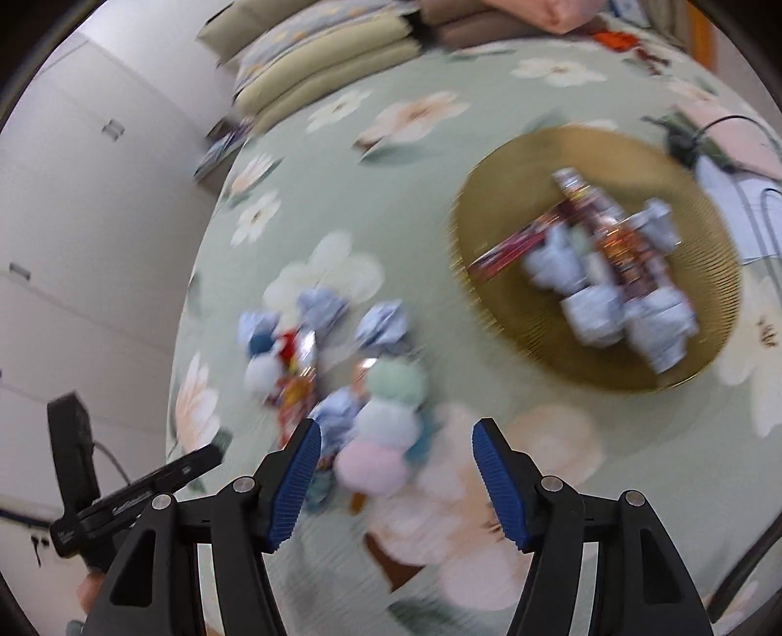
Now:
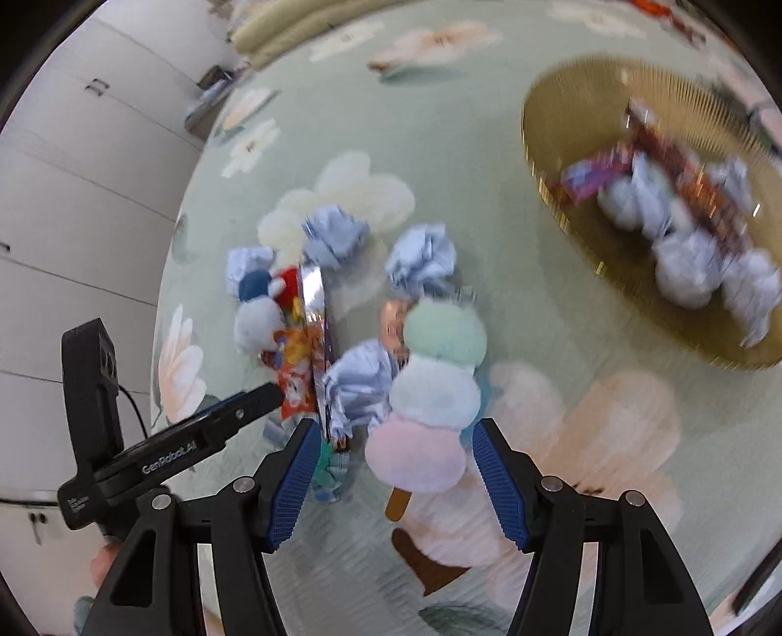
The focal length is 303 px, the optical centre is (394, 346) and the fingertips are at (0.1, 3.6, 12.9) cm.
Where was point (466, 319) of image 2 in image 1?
[408, 371]
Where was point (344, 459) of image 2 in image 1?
[326, 476]
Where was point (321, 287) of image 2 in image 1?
[314, 346]
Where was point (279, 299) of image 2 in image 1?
[281, 354]
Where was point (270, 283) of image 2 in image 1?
[274, 343]
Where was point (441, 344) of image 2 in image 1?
[389, 389]
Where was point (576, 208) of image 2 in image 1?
[491, 281]
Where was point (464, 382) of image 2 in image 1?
[406, 415]
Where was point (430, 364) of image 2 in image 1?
[382, 402]
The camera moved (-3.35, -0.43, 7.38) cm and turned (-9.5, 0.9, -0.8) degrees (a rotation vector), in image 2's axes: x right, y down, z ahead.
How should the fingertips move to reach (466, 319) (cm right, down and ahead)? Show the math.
Same point in image 1: (408, 371)
Lens distortion: small
Corrected for the turn = (408, 371) rotated by (9.5, -0.9, 0.8) degrees = (403, 321)
Disparity in x = 403 - 466 = -63 px
Pixels from centre = 403 - 394 = 9 px
Depth = (focal length · move right - pixels from centre · move ahead) / disparity = (303 · (-3.35) - 9 · 7.38) / (-63) = (-1015.05 - 66.42) / (-63) = -1081.47 / (-63) = 17.2 cm
Right of the camera = (x - centre x) · depth / focal length = (466 - 394) · 17.2 / 303 = 4.1 cm
Down from the camera = (y - centre y) · depth / focal length = (319 - 346) · 17.2 / 303 = -1.5 cm
From the fingertips = (right, down, depth) - fingertips = (4.1, -1.5, 17.2) - (0.1, 3.6, 12.9) = (4.0, -5.1, 4.3) cm
Between the fingers? no
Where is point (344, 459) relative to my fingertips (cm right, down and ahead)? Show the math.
Same point in image 1: (326, 476)
Lens distortion: too large to triangulate
Estimated depth ≈ 20.9 cm
Right of the camera ≈ -3.7 cm
Down from the camera ≈ 8.2 cm
From the fingertips = (right, down, depth) - fingertips = (-3.7, 8.2, 20.9) - (0.1, 3.6, 12.9) = (-3.8, 4.6, 8.0) cm
Between the fingers? no
